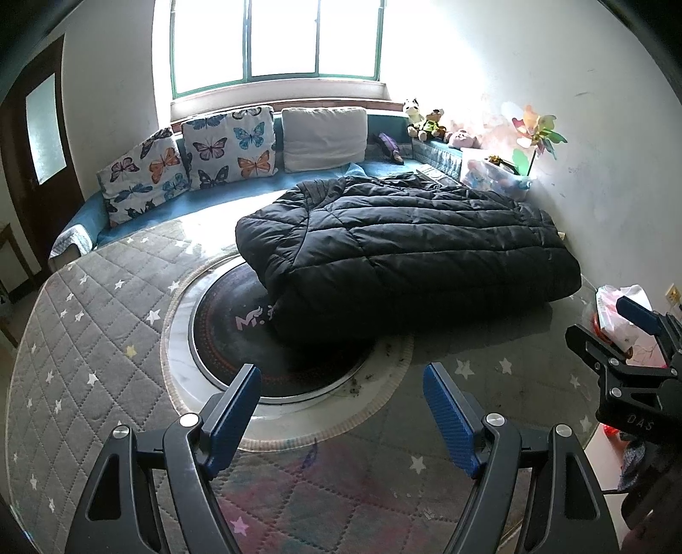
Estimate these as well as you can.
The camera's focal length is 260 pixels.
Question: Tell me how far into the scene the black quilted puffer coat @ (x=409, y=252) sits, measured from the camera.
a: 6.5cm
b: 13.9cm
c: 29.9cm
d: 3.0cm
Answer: c

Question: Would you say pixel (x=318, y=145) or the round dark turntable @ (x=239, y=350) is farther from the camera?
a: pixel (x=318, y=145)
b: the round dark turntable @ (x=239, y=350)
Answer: a

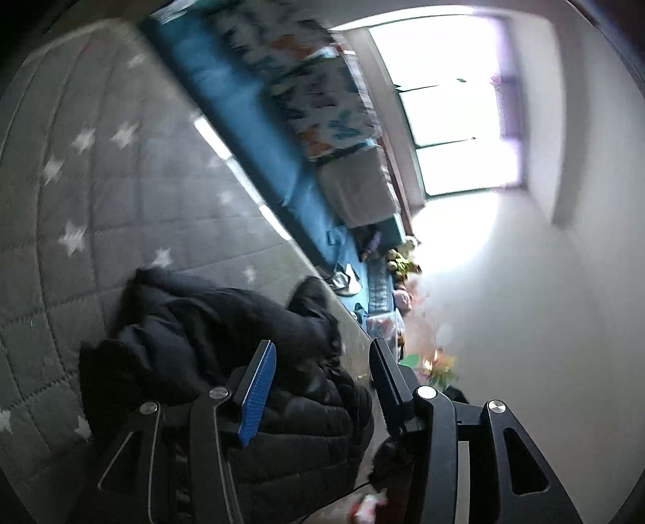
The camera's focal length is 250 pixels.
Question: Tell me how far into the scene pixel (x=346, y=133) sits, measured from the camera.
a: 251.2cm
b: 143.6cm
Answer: b

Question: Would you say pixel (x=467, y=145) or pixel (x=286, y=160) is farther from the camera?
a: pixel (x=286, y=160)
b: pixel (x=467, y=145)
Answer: b

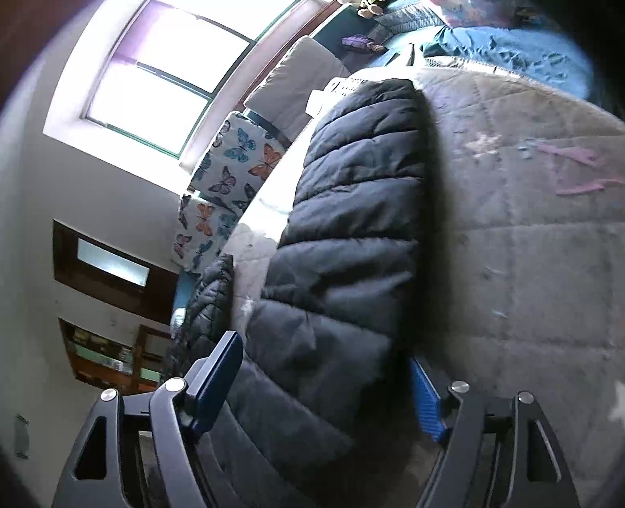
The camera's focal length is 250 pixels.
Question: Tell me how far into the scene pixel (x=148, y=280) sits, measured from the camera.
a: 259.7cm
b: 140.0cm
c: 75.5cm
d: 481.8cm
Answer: a

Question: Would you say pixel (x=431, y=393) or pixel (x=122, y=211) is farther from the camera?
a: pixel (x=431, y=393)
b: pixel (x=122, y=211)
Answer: b

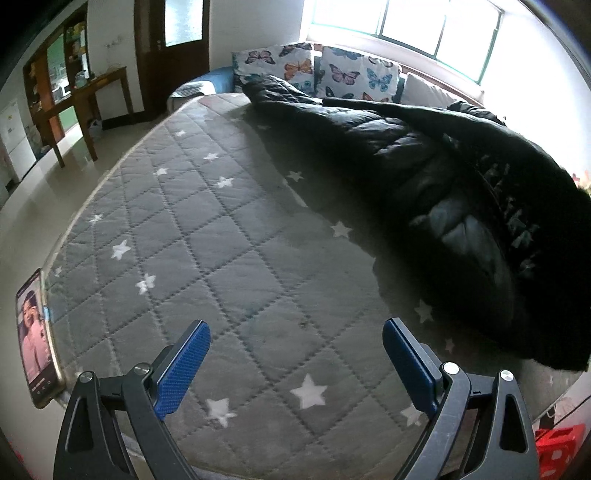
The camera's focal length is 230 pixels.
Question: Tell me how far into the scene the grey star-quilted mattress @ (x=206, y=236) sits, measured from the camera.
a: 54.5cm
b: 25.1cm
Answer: b

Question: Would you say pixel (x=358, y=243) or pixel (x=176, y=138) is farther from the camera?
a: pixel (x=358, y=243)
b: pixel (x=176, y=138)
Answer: b

